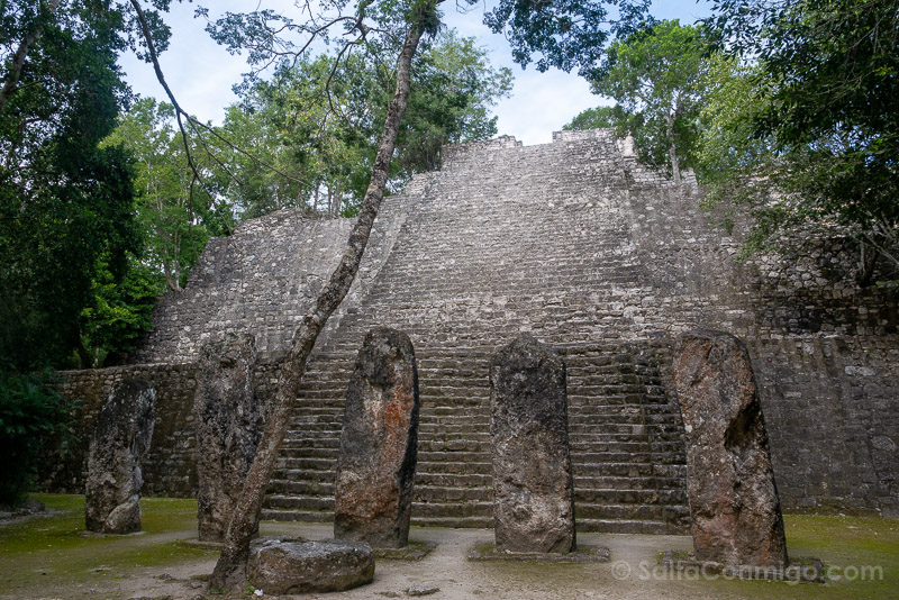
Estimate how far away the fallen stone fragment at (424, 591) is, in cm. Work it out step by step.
Edges: (405, 591), (438, 591)
Real span ≈ 22.3 cm
Span in the image = 438 − 405 = 33 px
Focal length ≈ 590 px
Depth = focal length × real span / span in the image = 590 × 22.3 / 33 = 398.7 cm
